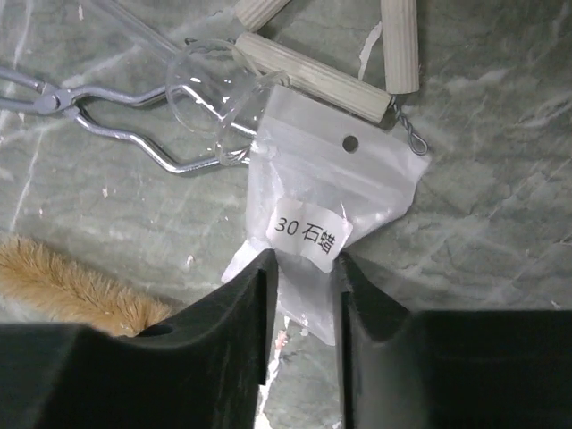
Which has the larger distance to the camera, the point at column 125, row 67 or the point at column 343, row 186? Tell me briefly.
It's the point at column 125, row 67.
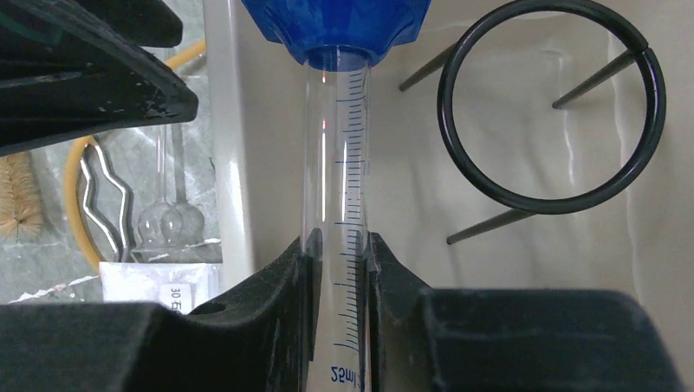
Which has the larger distance to the camera, the point at column 153, row 159 or the point at column 359, row 269? Tell me briefly.
It's the point at column 153, row 159.
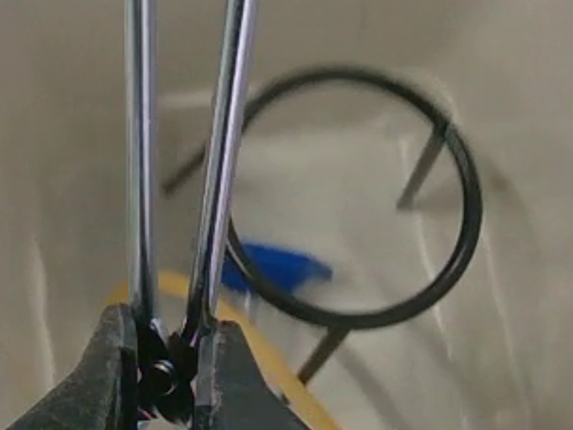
Which has the larger distance to the camera, the point at column 343, row 295 or the point at column 55, row 395? Tell me briefly.
It's the point at column 343, row 295.
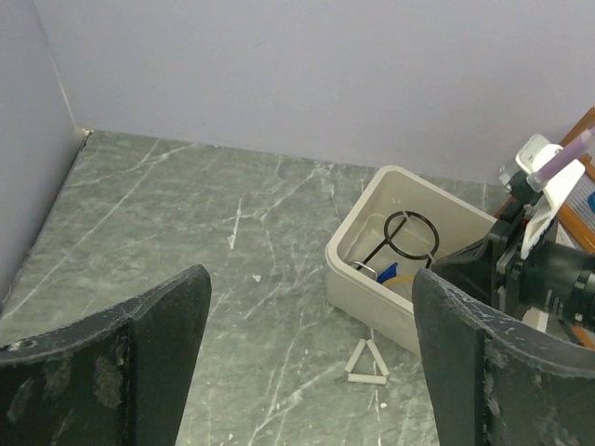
Which has the larger distance to the camera, the point at column 190, row 145 or the point at column 43, row 144? Tell me briefly.
It's the point at column 190, row 145.
